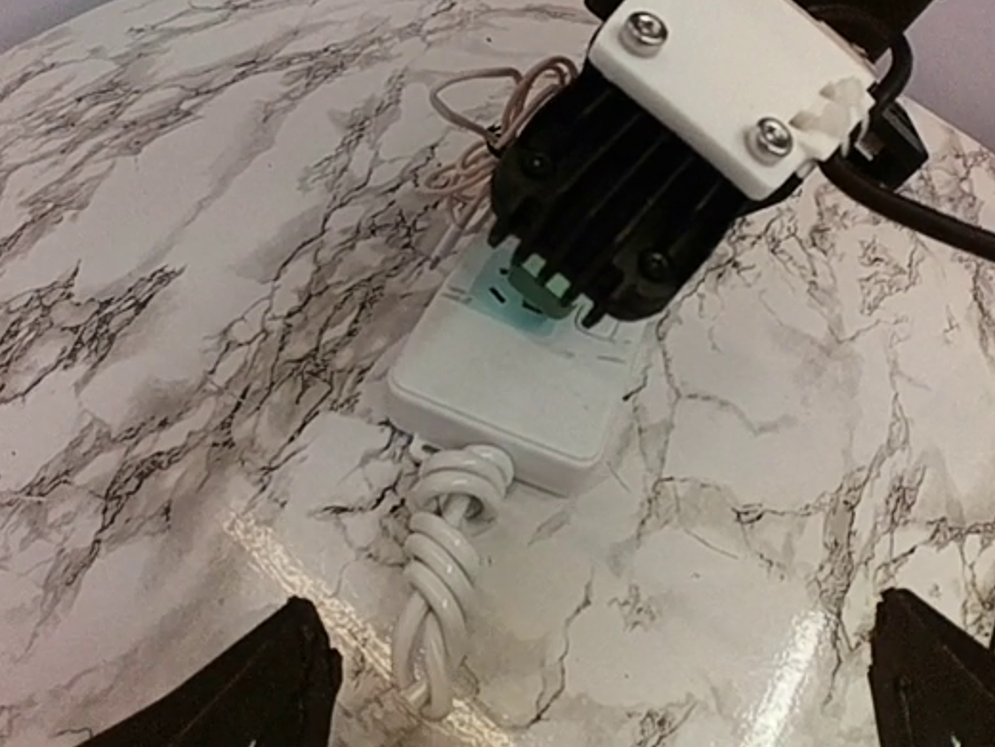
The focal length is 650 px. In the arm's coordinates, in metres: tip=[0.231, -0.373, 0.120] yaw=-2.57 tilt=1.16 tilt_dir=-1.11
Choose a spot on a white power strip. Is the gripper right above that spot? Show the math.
White power strip: pixel (526, 383)
Spot straight below the gripper: (516, 704)
Error right in the picture ≈ -0.005 m
Error up in the picture ≈ 0.103 m
Picture right, in the arm's axes = (cos(yaw), sin(yaw)) = (cos(-2.57), sin(-2.57)) = (-0.841, -0.541)
Picture up, in the arm's axes = (-sin(yaw), cos(yaw)) = (0.541, -0.841)
Move = error right * picture right + error up * picture up = -0.005 * (-0.841, -0.541) + 0.103 * (0.541, -0.841) = (0.060, -0.084) m
Goal = tip + move = (0.231, -0.373) + (0.060, -0.084) = (0.291, -0.457) m
Length of the move = sqrt(0.060^2 + (-0.084)^2) = 0.103 m
Lined up (within 0.02 m)? 0.103 >= 0.02, so no
